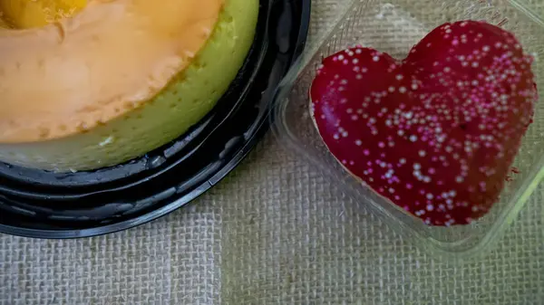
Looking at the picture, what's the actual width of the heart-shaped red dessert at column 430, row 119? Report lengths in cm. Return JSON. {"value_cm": 8.0}
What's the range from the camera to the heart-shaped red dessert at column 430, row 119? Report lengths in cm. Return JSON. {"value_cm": 31.4}
